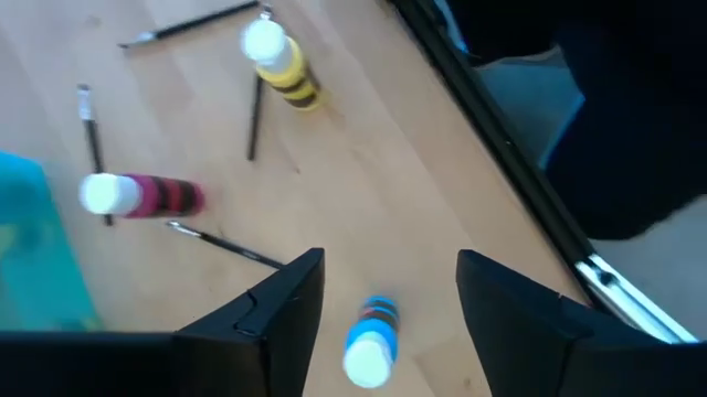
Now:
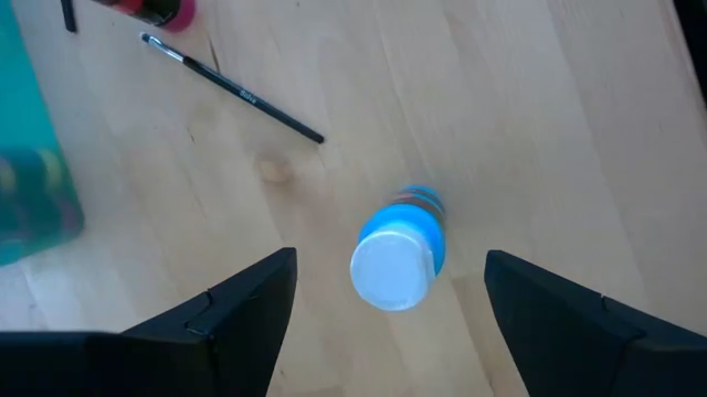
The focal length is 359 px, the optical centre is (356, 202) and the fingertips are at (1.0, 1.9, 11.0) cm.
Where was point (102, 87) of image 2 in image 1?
[134, 262]
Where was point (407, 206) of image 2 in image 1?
[372, 320]
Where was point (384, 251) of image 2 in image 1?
[362, 353]
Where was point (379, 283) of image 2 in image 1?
[362, 373]
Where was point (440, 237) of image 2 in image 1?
[393, 338]
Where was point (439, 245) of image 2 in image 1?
[393, 342]
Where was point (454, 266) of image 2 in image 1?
[412, 347]
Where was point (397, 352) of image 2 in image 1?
out of view
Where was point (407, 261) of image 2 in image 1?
[375, 358]
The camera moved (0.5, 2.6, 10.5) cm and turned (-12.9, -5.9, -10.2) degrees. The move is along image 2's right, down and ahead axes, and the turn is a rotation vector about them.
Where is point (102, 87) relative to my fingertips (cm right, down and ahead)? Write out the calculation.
Same point in image 1: (134, 262)
Lens distortion: small
With the camera's turn undone = (134, 262) rotated by (12.9, 5.9, 10.2) degrees = (183, 145)
Disparity in x = 183 - 102 = 81 px
Pixels from centre = 183 - 356 = -173 px
Depth = (focal length * move right - pixels from centre * move ahead) / disparity = (359 * 0.5 - (-173) * 10.5) / 81 = (179.5 - (-1816.5)) / 81 = 1996 / 81 = 24.6 cm
Right of the camera: about -17.7 cm
Down from the camera: about -8.0 cm
Offset = (right, down, depth) - fingertips = (-17.7, -8.0, 24.6) - (1.0, 1.9, 11.0) = (-18.7, -9.9, 13.6) cm
Would closing now pinch that exact spot? no
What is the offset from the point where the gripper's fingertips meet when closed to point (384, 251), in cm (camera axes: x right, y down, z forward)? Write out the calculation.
Same point in image 1: (362, 353)
Lens distortion: small, but there's too little parallax to triangulate reliably
Depth: about 11.7 cm
Right of the camera = (x - centre x) * depth / focal length = (384 - 356) * 11.7 / 359 = 0.9 cm
Down from the camera = (y - centre y) * depth / focal length = (251 - 202) * 11.7 / 359 = 1.6 cm
Offset = (right, down, depth) - fingertips = (0.9, 1.6, 11.7) - (1.0, 1.9, 11.0) = (-0.1, -0.3, 0.7) cm
Would closing now pinch that exact spot? maybe
